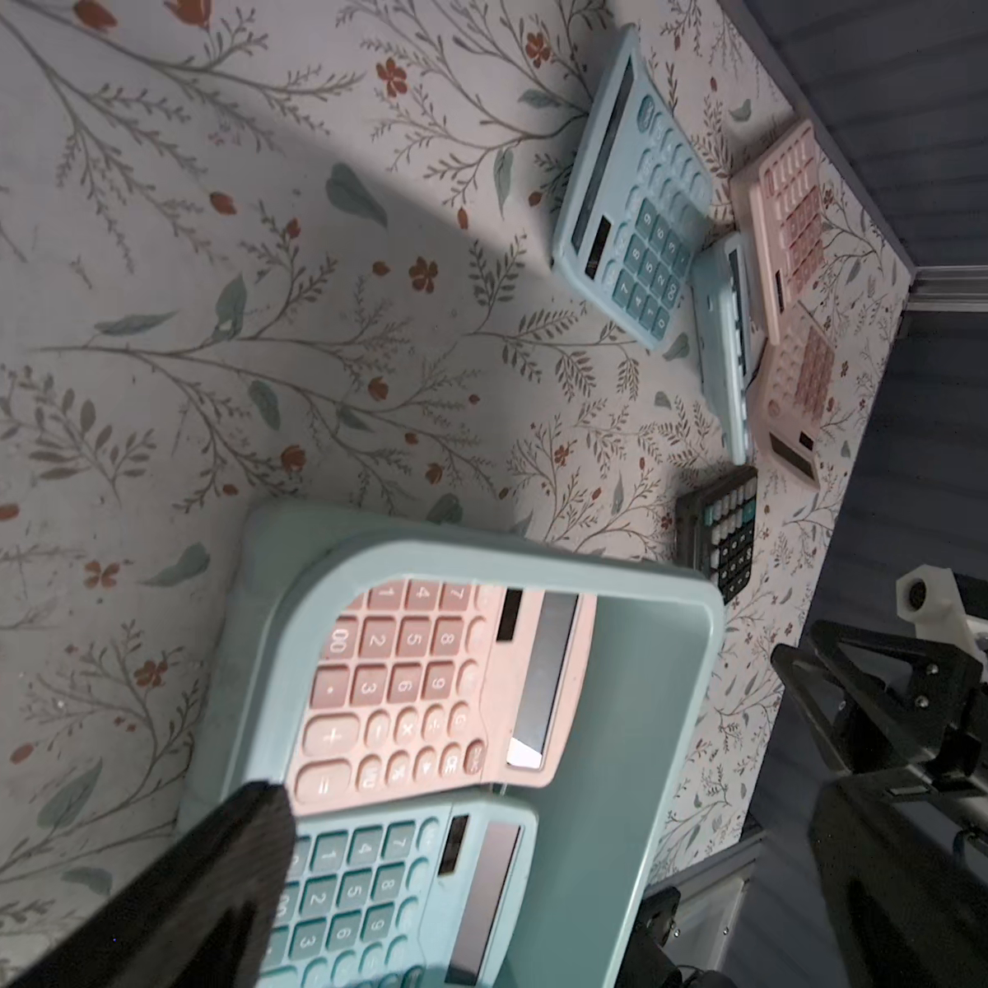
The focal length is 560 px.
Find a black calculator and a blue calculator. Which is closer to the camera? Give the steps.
Black calculator: at (719, 509), depth ≈ 47.5 cm
Blue calculator: at (729, 306), depth ≈ 33.2 cm
Comparison: 33.2 < 47.5
Closer: blue calculator
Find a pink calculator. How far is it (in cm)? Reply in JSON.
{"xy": [773, 187], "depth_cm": 41.4}
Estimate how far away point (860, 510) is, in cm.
74.5
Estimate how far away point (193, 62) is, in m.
0.212
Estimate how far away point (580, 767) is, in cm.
31.0
